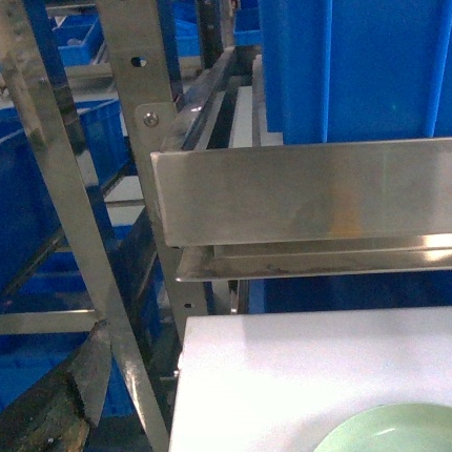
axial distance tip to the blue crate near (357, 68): 8 inches.
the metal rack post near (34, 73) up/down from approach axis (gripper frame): Up: 1 inch.
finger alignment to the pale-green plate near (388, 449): Right: 4 inches; down: 7 inches.
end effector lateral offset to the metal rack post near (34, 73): Left: 7 inches.
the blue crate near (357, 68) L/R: Right.
